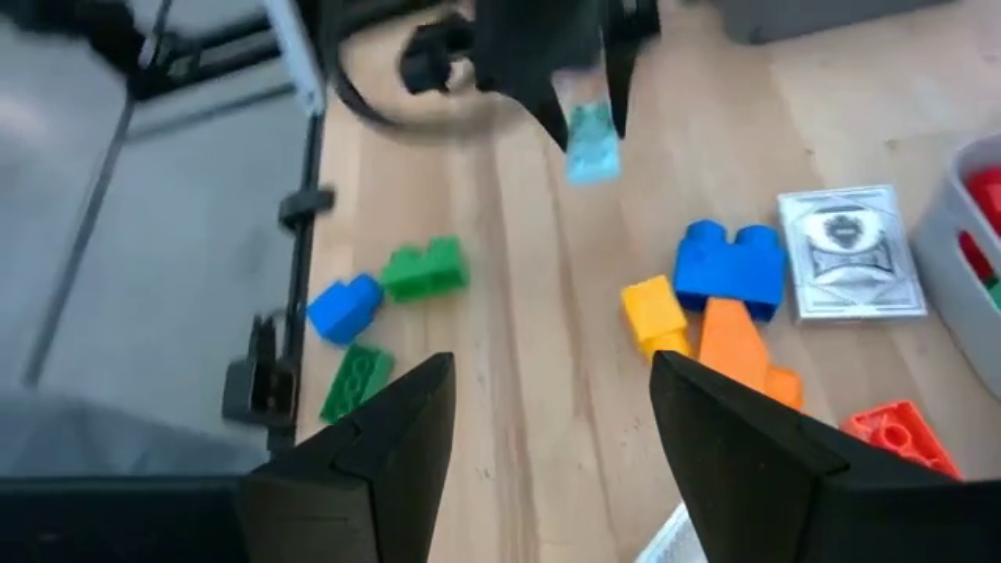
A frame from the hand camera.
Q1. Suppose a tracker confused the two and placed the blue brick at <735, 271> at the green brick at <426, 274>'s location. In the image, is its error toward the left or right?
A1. left

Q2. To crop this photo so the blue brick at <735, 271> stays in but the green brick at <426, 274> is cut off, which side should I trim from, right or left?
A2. left

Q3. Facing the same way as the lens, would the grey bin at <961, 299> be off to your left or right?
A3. right

